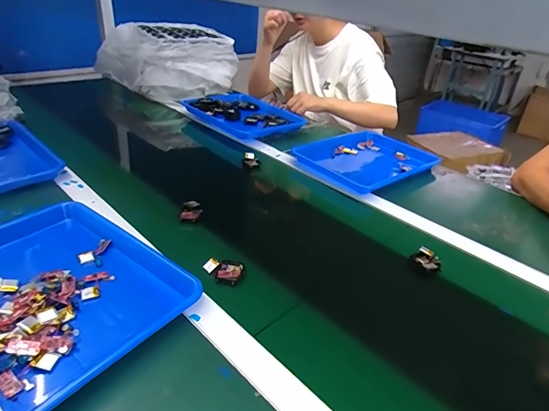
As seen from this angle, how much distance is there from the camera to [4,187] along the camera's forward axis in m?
0.710

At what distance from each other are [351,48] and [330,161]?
39.6 cm

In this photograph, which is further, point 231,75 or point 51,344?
point 231,75

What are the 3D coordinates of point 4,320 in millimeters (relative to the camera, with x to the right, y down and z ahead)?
(-301, 128, 438)

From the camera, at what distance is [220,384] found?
0.408 m

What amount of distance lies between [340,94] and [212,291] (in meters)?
0.853

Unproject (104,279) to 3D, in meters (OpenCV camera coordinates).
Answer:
(-0.231, 0.100, 0.530)

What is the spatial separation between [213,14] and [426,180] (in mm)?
1045

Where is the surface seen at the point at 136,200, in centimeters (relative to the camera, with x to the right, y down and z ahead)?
(-57.9, -2.4, 162.4)

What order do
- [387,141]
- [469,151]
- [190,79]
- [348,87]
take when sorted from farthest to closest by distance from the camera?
[469,151] → [190,79] → [348,87] → [387,141]

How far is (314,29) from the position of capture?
1206 mm

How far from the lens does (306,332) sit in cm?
48.0

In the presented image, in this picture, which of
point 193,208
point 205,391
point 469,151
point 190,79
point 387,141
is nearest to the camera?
point 205,391

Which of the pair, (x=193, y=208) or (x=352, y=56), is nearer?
(x=193, y=208)

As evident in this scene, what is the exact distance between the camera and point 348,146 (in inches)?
38.43

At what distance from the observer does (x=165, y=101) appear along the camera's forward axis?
120.5 centimetres

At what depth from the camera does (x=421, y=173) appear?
880 mm

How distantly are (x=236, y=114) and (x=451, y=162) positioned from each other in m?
1.434

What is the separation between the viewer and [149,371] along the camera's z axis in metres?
0.413

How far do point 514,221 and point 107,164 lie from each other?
1.365 m

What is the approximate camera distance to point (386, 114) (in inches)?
43.09

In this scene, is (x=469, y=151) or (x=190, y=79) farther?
(x=469, y=151)

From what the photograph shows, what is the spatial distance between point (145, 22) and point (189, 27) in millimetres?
149
